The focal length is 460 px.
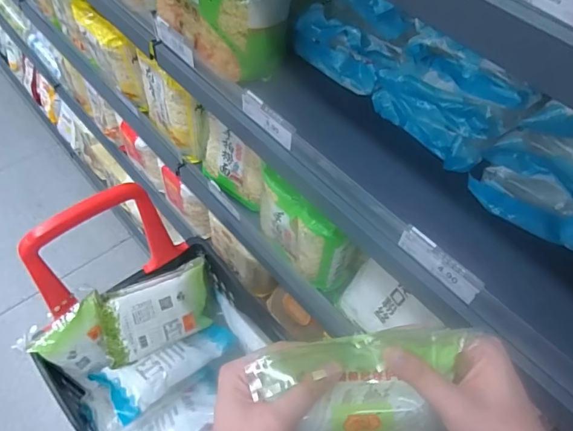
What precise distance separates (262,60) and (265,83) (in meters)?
0.04

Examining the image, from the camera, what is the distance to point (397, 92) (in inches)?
24.75

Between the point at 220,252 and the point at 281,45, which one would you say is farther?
the point at 220,252

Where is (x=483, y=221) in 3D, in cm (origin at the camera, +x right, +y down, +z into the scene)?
(25.9, 0.8, 60.4)

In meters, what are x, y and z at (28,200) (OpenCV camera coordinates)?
(-0.998, -0.057, 1.774)

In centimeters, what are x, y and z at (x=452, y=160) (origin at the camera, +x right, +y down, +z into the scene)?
(22.3, -7.4, 61.8)

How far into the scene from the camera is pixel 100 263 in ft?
5.76

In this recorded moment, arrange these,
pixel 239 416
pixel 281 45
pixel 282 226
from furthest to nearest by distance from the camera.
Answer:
pixel 282 226 → pixel 281 45 → pixel 239 416

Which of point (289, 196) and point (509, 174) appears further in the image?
point (289, 196)

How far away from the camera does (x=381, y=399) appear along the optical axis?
0.35 m

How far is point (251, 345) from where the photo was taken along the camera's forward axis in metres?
0.95

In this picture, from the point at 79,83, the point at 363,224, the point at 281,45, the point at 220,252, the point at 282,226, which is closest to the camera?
the point at 363,224

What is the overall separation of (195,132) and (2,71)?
1.58 meters

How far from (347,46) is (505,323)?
16.98 inches

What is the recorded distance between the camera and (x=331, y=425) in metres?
0.34

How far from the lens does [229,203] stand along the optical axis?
943 millimetres

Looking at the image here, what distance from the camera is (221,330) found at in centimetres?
104.0

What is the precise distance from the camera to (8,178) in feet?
5.91

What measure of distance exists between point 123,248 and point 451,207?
1.44m

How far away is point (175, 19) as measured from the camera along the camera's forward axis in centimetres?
68.6

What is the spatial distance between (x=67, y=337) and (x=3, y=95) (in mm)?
1559

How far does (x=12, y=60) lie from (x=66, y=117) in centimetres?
40.8

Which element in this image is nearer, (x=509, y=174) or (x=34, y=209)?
(x=509, y=174)
